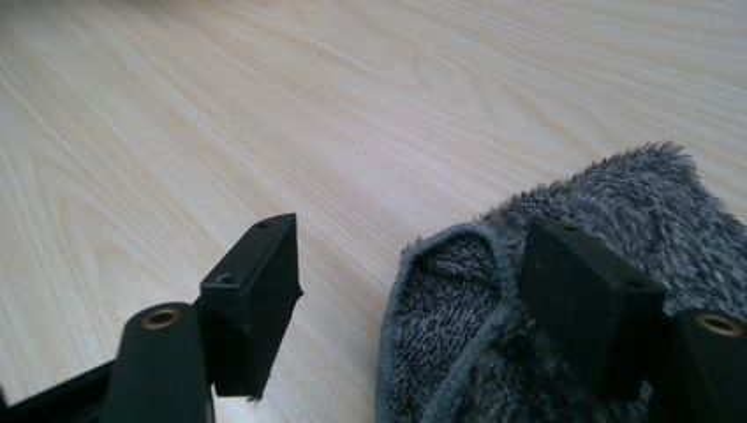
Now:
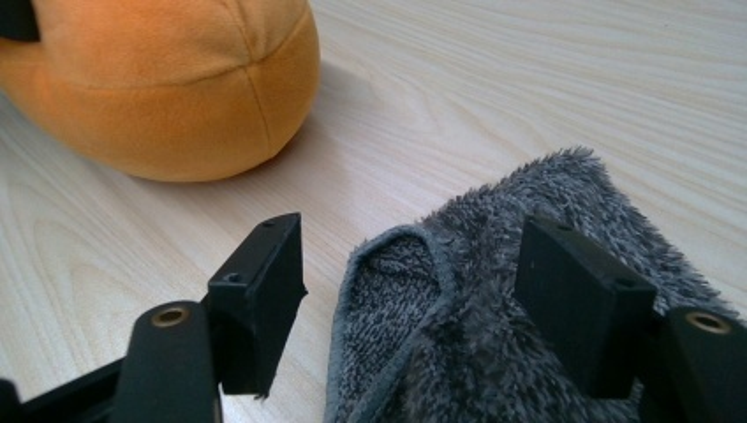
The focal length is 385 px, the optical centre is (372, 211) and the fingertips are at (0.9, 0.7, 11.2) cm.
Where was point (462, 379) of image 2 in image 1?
[539, 406]
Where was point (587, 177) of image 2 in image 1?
[677, 176]
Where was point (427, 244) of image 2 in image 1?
[491, 245]
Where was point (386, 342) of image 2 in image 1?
[440, 352]
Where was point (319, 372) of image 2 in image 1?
[365, 381]
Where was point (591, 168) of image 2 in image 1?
[681, 166]
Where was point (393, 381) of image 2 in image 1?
[454, 400]
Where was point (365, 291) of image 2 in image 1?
[417, 294]
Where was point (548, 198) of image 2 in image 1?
[632, 199]
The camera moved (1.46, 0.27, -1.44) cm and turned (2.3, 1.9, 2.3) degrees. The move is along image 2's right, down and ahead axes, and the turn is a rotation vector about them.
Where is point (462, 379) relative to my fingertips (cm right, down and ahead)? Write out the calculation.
Match in image 1: (539, 406)
Lens distortion: small
Corrected for the turn = (539, 406) rotated by (-2.3, -1.9, -2.3) degrees = (535, 416)
Parallax in x = 535 - 462 = 73 px
Pixels from centre = 535 - 372 = 163 px
Depth = (focal length × move right - pixels from centre × move ahead) / parallax = (385 × 1.46 - 163 × (-1.44)) / 73 = (562.1 - (-234.72)) / 73 = 796.82 / 73 = 10.9 cm
Right of the camera = (x - centre x) × depth / focal length = (462 - 372) × 10.9 / 385 = 2.5 cm
Down from the camera = (y - centre y) × depth / focal length = (379 - 211) × 10.9 / 385 = 4.8 cm
From the fingertips = (right, down, depth) - fingertips = (2.5, 4.8, 10.9) - (0.9, 0.7, 11.2) = (1.6, 4.1, -0.3) cm
Would the fingertips close on that exact spot? no
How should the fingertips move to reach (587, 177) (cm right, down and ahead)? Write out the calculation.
Match in image 1: (677, 176)
Lens distortion: small
Corrected for the turn = (677, 176) rotated by (-2.3, -1.9, -2.3) degrees = (654, 181)
Parallax in x = 654 - 587 = 67 px
Pixels from centre = 654 - 372 = 282 px
Depth = (focal length × move right - pixels from centre × move ahead) / parallax = (385 × 1.46 - 282 × (-1.44)) / 67 = (562.1 - (-406.08)) / 67 = 968.18 / 67 = 14.5 cm
Right of the camera = (x - centre x) × depth / focal length = (587 - 372) × 14.5 / 385 = 8.1 cm
Down from the camera = (y - centre y) × depth / focal length = (177 - 211) × 14.5 / 385 = -1.3 cm
From the fingertips = (right, down, depth) - fingertips = (8.1, -1.3, 14.5) - (0.9, 0.7, 11.2) = (7.2, -2.0, 3.3) cm
Would the fingertips close on that exact spot? no
